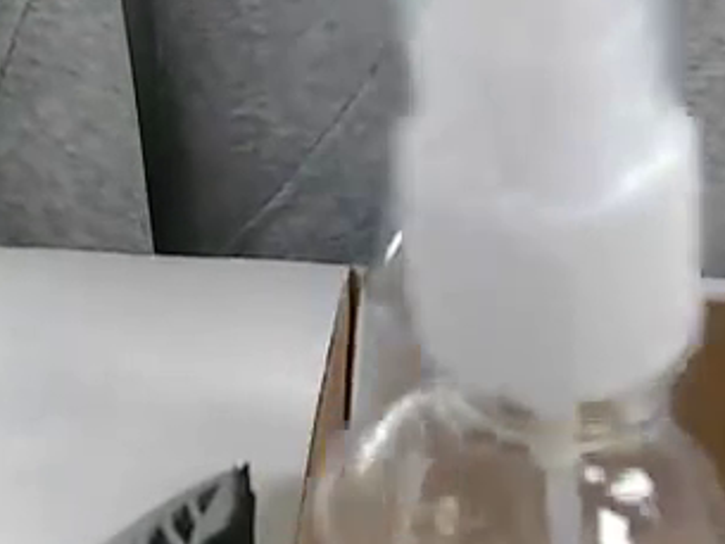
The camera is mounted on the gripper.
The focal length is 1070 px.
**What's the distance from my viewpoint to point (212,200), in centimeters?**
38.5 cm

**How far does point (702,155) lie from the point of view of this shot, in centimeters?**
34.8 cm

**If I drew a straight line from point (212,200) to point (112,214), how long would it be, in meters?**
0.037 m

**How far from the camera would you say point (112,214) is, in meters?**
0.366 m

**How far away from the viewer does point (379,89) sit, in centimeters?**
35.6 cm

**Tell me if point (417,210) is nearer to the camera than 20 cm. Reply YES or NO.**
YES

